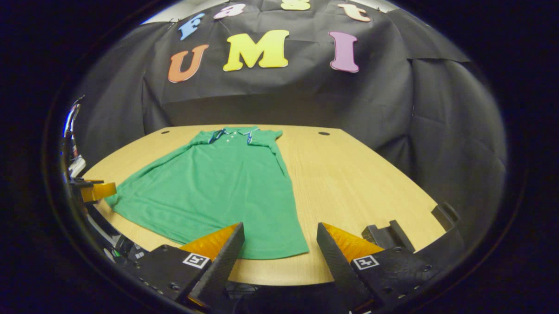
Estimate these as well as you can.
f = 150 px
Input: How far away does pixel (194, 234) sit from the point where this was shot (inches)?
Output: About 6.2in.
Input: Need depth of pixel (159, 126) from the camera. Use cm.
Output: About 79.0cm.
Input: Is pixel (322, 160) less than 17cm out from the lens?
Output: No.
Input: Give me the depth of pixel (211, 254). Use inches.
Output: About 3.1in.
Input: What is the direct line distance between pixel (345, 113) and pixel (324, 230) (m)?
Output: About 0.740m.
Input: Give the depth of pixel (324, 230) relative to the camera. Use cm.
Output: About 12.4cm.
